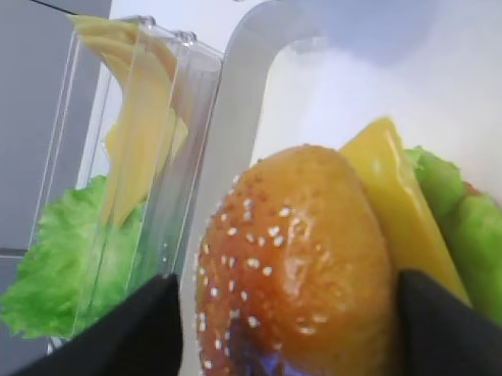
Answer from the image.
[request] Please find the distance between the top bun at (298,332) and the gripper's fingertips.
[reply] 0.8in
